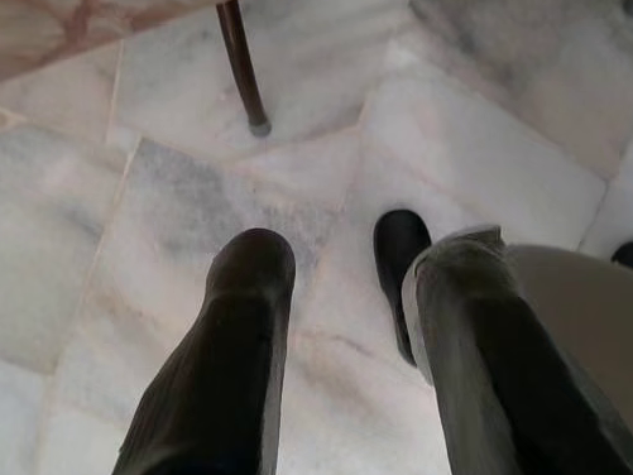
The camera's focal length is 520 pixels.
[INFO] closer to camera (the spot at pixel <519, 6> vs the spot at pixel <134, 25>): the spot at pixel <134, 25>
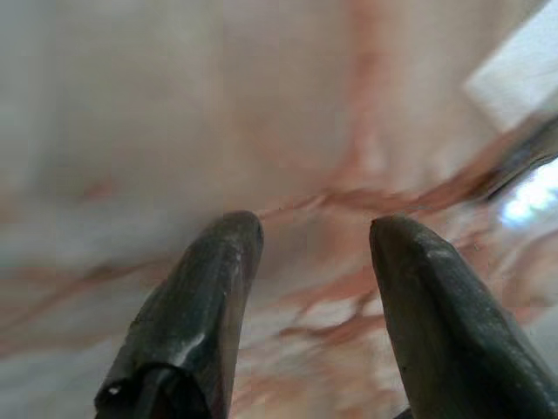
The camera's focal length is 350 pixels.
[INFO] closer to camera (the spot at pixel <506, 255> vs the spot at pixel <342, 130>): the spot at pixel <342, 130>
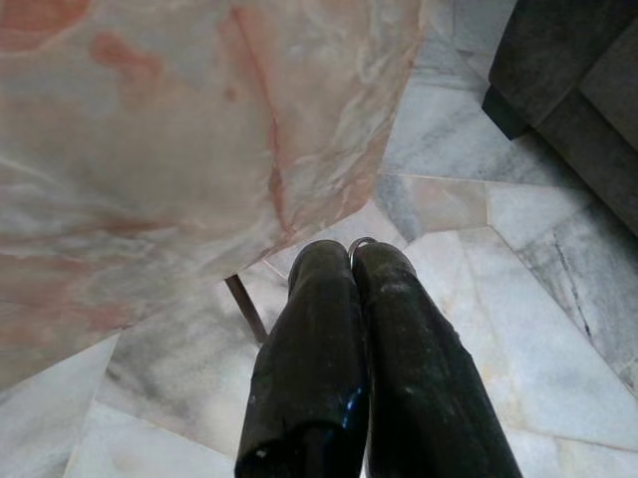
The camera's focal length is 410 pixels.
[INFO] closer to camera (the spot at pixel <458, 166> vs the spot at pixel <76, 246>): the spot at pixel <76, 246>
